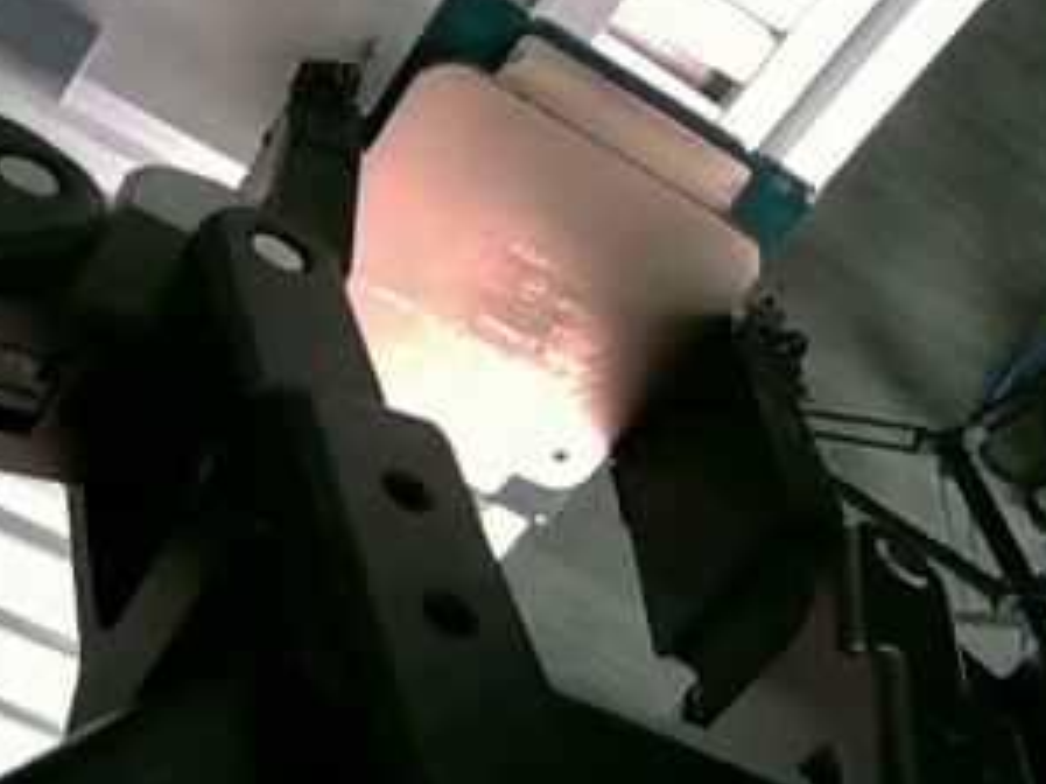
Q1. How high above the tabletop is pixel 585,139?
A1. 21.6 centimetres

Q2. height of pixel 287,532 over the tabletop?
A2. 28.1 centimetres

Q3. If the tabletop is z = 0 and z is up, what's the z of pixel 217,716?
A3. 29.2 centimetres

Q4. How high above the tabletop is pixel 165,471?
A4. 26.2 centimetres

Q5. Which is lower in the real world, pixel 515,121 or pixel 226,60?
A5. Pixel 226,60

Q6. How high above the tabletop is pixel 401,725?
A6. 29.6 centimetres

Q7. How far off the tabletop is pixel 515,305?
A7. 21.6 centimetres

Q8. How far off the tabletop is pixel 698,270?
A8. 21.6 centimetres

